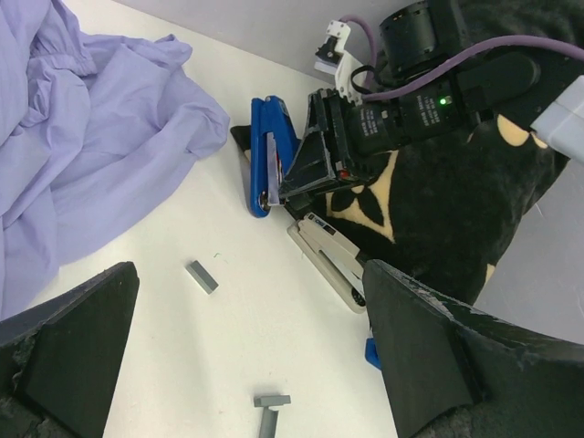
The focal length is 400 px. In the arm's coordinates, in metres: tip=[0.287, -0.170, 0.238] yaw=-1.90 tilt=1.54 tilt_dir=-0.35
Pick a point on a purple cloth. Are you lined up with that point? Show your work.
Purple cloth: at (40, 127)
Going straight down, the gripper lands at: (88, 395)
Offset right in the picture ~ -0.100 m
Offset up in the picture ~ 0.189 m
Picture right, in the arm's axes = (cos(yaw), sin(yaw)) = (cos(-1.90), sin(-1.90)) = (-0.323, -0.946)
Picture up, in the arm's axes = (-sin(yaw), cos(yaw)) = (0.946, -0.323)
Move = offset right * picture right + offset up * picture up = -0.100 * (-0.323, -0.946) + 0.189 * (0.946, -0.323) = (0.211, 0.034) m
Target = tip + move = (0.287, -0.170) + (0.211, 0.034) = (0.498, -0.136) m
Length of the move = sqrt(0.211**2 + 0.034**2) = 0.214 m
Lined up (within 0.02 m)? 0.214 >= 0.02, so no
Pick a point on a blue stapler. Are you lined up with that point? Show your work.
Blue stapler: at (274, 140)
Going straight down, the gripper lands at: (88, 395)
Offset right in the picture ~ 0.133 m
Offset up in the picture ~ 0.296 m
Picture right, in the arm's axes = (cos(yaw), sin(yaw)) = (cos(-1.90), sin(-1.90)) = (-0.323, -0.946)
Picture up, in the arm's axes = (-sin(yaw), cos(yaw)) = (0.946, -0.323)
Move = offset right * picture right + offset up * picture up = 0.133 * (-0.323, -0.946) + 0.296 * (0.946, -0.323) = (0.237, -0.221) m
Target = tip + move = (0.287, -0.170) + (0.237, -0.221) = (0.524, -0.391) m
Length of the move = sqrt(0.237**2 + (-0.221)**2) = 0.324 m
Lined up (within 0.02 m)? 0.324 >= 0.02, so no
